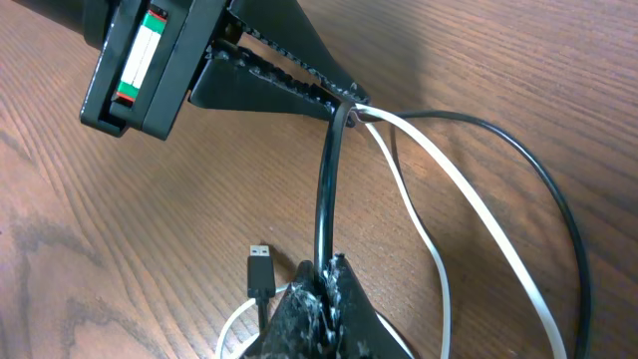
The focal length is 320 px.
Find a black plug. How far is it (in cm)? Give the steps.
Position in the image: (262, 288)
Edge pixels: (248, 288), (275, 288)
Span in pixels = 275 - 248 = 27 px
Actual span: about 1.5 cm
Depth = focal length * actual span / span in pixels = 320 * 1.5 / 27 = 17.8 cm
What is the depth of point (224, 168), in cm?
24.1
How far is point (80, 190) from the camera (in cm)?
26.8
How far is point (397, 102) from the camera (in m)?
0.23
